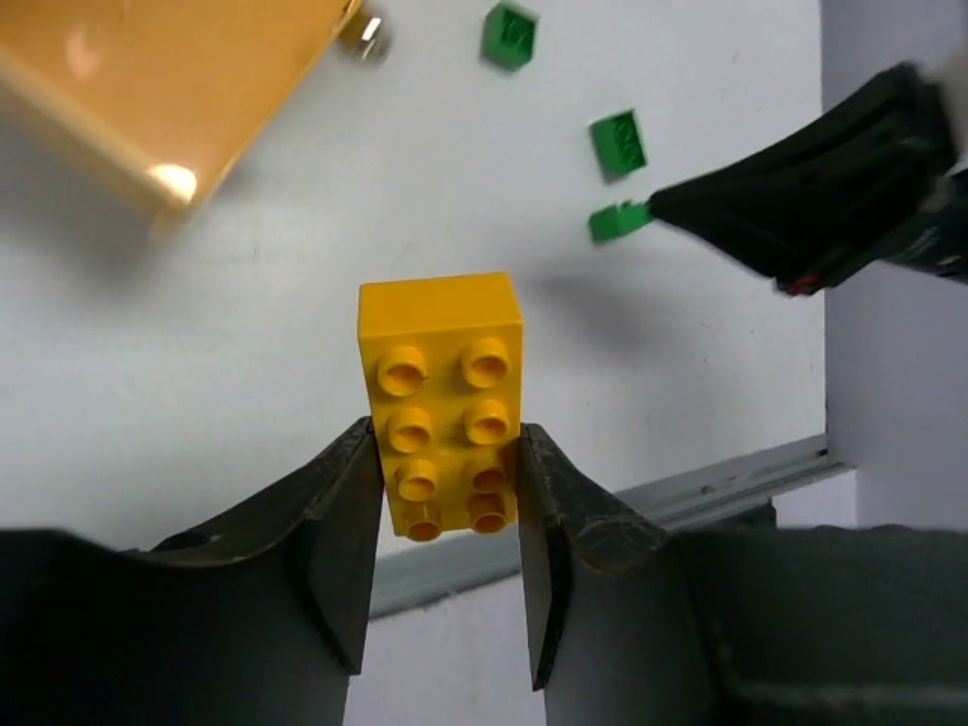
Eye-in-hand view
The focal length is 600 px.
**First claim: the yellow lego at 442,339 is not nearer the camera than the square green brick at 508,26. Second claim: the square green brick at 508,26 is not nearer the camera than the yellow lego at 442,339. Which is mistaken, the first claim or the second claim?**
the first claim

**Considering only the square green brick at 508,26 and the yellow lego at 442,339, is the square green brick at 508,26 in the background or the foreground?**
the background

